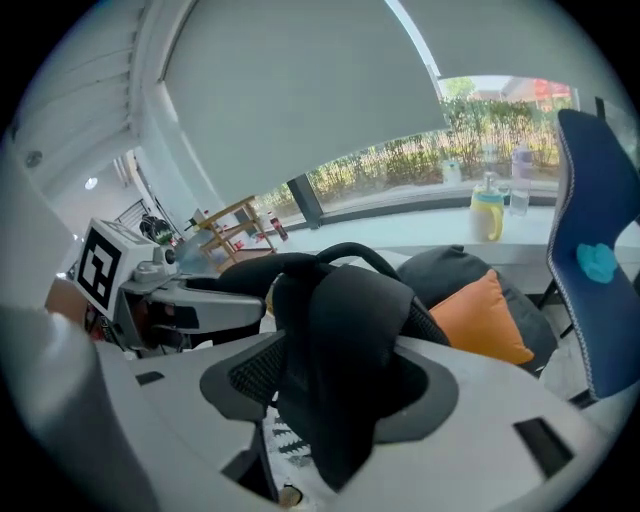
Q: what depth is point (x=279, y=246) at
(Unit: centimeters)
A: 125.1 cm.
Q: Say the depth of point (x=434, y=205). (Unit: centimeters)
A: Roughly 68.9 cm from the viewpoint.
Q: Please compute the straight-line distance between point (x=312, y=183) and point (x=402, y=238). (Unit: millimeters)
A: It comes to 801 mm.
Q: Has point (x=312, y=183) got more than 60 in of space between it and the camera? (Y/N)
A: N.
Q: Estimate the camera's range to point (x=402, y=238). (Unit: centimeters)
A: That's 61.7 cm.
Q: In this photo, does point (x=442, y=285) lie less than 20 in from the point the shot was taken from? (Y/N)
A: Y.
